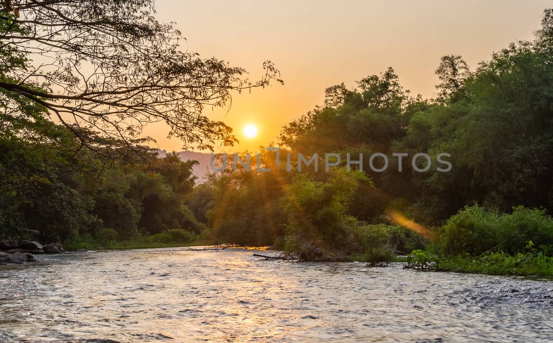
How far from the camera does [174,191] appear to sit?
237 ft

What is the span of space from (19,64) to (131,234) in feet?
157

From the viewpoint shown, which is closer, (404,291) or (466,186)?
(404,291)

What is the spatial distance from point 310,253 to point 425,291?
10.5 meters

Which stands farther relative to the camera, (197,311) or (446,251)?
(446,251)

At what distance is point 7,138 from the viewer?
2350 cm

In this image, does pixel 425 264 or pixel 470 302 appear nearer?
pixel 470 302

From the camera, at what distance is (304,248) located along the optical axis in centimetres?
2227

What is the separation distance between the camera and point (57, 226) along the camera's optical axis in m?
40.3

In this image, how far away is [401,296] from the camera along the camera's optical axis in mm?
11191

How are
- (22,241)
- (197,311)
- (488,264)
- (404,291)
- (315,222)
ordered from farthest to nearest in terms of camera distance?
(22,241), (315,222), (488,264), (404,291), (197,311)

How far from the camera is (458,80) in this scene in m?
51.2

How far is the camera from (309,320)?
27.8 ft

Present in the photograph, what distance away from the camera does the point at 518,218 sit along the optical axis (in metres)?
16.8

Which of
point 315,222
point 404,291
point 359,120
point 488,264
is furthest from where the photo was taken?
point 359,120

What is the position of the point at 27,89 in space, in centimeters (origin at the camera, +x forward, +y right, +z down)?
(850, -380, -127)

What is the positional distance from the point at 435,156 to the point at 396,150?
7078 millimetres

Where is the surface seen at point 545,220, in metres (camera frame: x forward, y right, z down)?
(16.53, 8.84, 1.61)

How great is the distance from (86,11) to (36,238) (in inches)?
1470

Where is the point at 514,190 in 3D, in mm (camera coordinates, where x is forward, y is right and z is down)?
(29099, 13676, 1126)

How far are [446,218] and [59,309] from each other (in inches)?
1106

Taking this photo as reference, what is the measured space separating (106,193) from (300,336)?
46528 mm

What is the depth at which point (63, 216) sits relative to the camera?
3779cm
